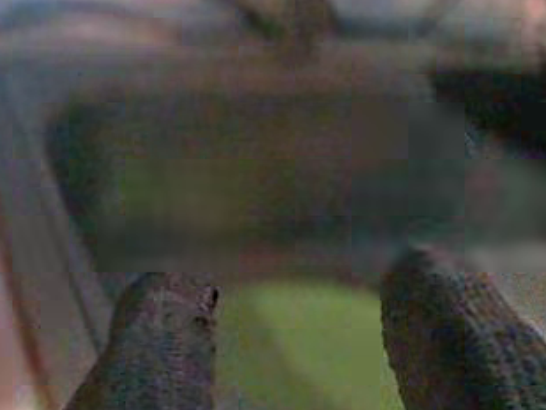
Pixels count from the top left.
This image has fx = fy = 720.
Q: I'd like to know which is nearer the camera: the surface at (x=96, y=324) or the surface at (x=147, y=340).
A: In the comparison between the surface at (x=96, y=324) and the surface at (x=147, y=340), the closer to the camera is the surface at (x=147, y=340).
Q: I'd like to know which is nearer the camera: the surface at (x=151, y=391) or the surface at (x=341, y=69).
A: In the comparison between the surface at (x=151, y=391) and the surface at (x=341, y=69), the closer to the camera is the surface at (x=151, y=391).
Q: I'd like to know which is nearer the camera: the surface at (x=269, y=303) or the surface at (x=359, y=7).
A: In the comparison between the surface at (x=269, y=303) and the surface at (x=359, y=7), the closer to the camera is the surface at (x=269, y=303).
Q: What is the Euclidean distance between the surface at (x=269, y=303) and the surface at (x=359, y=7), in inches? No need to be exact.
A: Between the surface at (x=269, y=303) and the surface at (x=359, y=7), the distance is 11 inches.
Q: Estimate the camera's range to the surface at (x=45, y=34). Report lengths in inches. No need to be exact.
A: The surface at (x=45, y=34) is at a depth of 21 inches.
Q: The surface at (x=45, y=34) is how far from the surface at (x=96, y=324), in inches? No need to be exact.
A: The vector from the surface at (x=96, y=324) to the surface at (x=45, y=34) has a length of 13 inches.
